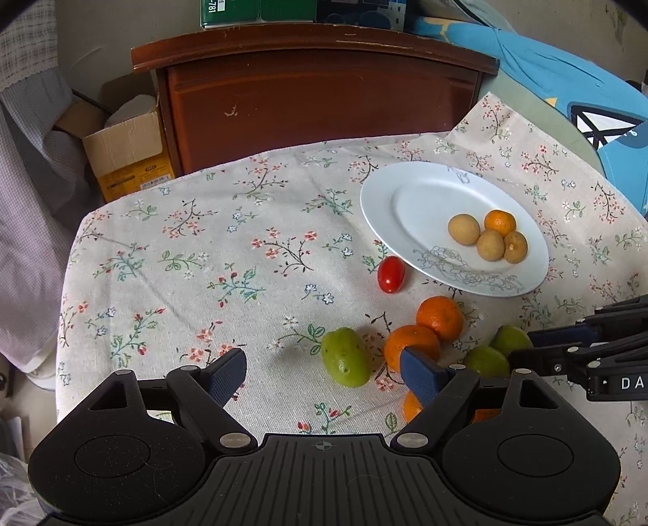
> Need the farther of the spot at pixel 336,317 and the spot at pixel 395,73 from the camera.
The spot at pixel 395,73.
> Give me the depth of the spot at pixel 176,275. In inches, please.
8.7 inches.
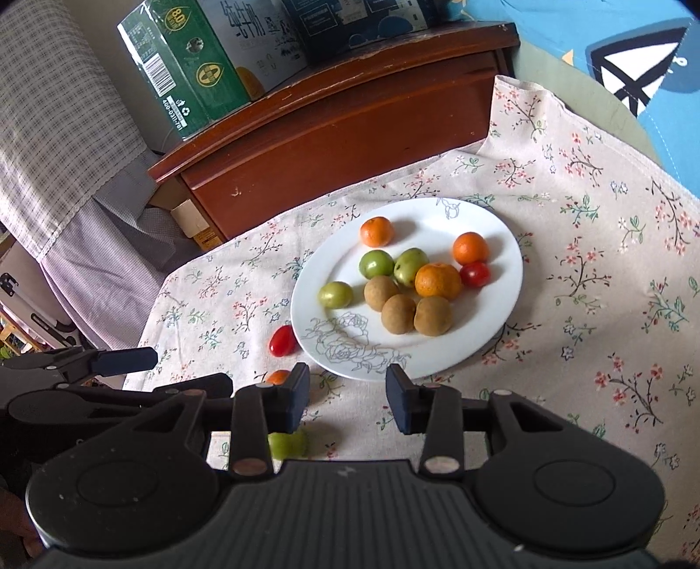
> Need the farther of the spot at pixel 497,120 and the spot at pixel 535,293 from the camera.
The spot at pixel 497,120.
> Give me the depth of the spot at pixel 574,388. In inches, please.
6.4 inches.
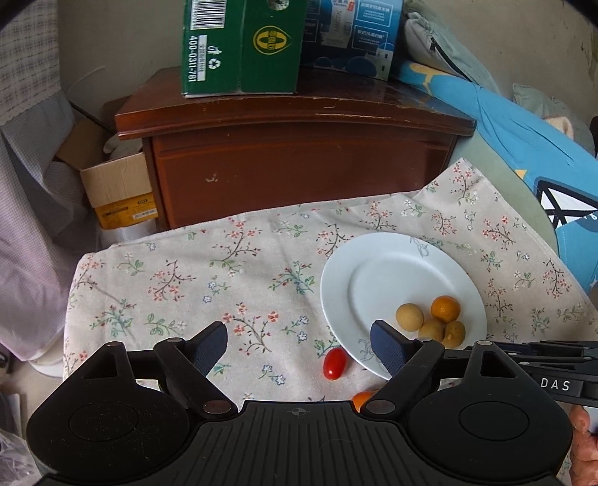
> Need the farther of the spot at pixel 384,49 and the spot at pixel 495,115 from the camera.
The spot at pixel 384,49.
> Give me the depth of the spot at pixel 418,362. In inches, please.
3.2 inches.
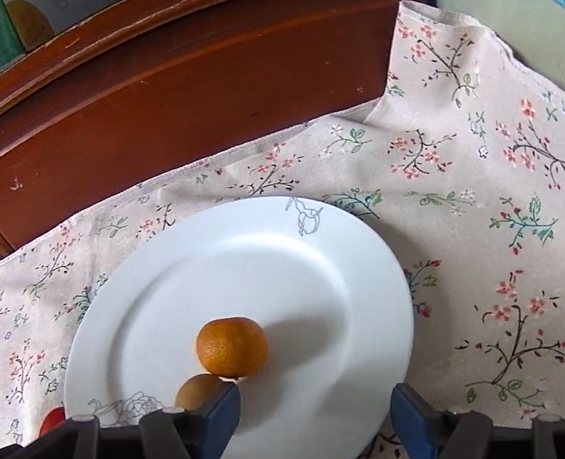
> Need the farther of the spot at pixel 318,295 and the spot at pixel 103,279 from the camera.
The spot at pixel 103,279.
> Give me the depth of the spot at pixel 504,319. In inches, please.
7.2 inches.
